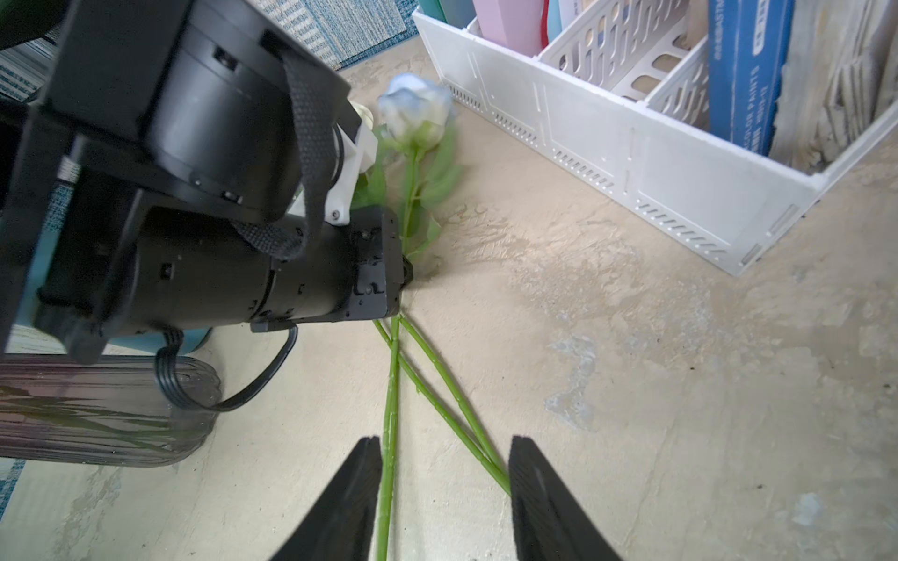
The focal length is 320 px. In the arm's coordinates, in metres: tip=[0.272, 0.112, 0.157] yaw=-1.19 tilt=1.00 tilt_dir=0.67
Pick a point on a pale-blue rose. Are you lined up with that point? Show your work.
Pale-blue rose: at (413, 109)
Spot straight below the gripper: (530, 456)
Error right in the picture ≈ -0.065 m
Error up in the picture ≈ 0.268 m
Picture right, in the arm's axes = (cos(yaw), sin(yaw)) = (cos(-1.19), sin(-1.19)) = (0.372, -0.928)
Picture up, in the arm's axes = (-sin(yaw), cos(yaw)) = (0.928, 0.372)
Move = error right × picture right + error up × picture up = -0.065 × (0.372, -0.928) + 0.268 × (0.928, 0.372) = (0.225, 0.160) m
Target = tip + move = (0.272, 0.112) + (0.225, 0.160) = (0.497, 0.272) m
Distance to move = √(0.225² + 0.160²) = 0.276 m
Lined up (within 0.02 m)? 0.276 ≥ 0.02, so no
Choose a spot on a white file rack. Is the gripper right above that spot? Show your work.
White file rack: at (607, 145)
Spot straight below the gripper: (530, 456)
Error right in the picture ≈ 0.082 m
Error up in the picture ≈ 0.174 m
Picture right, in the arm's axes = (cos(yaw), sin(yaw)) = (cos(-1.19), sin(-1.19)) = (0.372, -0.928)
Picture up, in the arm's axes = (-sin(yaw), cos(yaw)) = (0.928, 0.372)
Move = error right × picture right + error up × picture up = 0.082 × (0.372, -0.928) + 0.174 × (0.928, 0.372) = (0.192, -0.011) m
Target = tip + move = (0.272, 0.112) + (0.192, -0.011) = (0.464, 0.101) m
Distance to move = √(0.192² + (-0.011)²) = 0.192 m
Lined up (within 0.02 m)? 0.192 ≥ 0.02, so no
